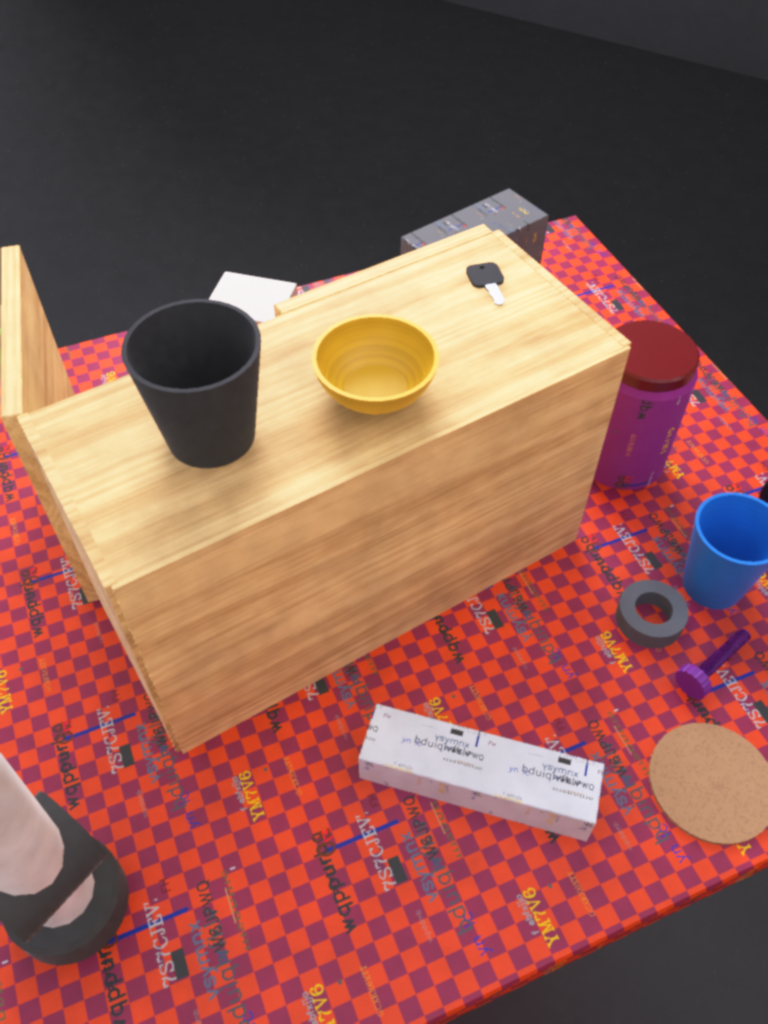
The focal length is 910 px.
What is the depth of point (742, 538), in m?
0.788
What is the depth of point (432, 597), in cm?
75.9
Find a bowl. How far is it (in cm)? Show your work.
Location: (375, 362)
Endpoints: (313, 364), (437, 364)
Span in pixels = 437 - 313 = 124 px
Actual span: about 8.3 cm
Distance = focal length * actual span / span in pixels = 910 * 8.3 / 124 = 60.9 cm
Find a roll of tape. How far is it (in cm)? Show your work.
Location: (658, 599)
Endpoints: (620, 598), (682, 629)
Span in pixels = sqrt((682 - 620)^2 + (629 - 598)^2) = 69 px
Actual span: about 5.7 cm
Distance = focal length * actual span / span in pixels = 910 * 5.7 / 69 = 75.2 cm
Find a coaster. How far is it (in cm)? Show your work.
Location: (710, 783)
Endpoints: (708, 724), (708, 842)
Span in pixels = 842 - 724 = 118 px
Actual span: about 9.3 cm
Distance = focal length * actual span / span in pixels = 910 * 9.3 / 118 = 71.7 cm
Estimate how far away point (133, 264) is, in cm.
257.2
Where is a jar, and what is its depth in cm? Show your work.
Location: (648, 404)
Endpoints: (636, 488), (661, 322)
Span in pixels = sqrt((661 - 636)^2 + (488 - 322)^2) = 168 px
Actual span: about 15.7 cm
Distance = focal length * actual span / span in pixels = 910 * 15.7 / 168 = 85.0 cm
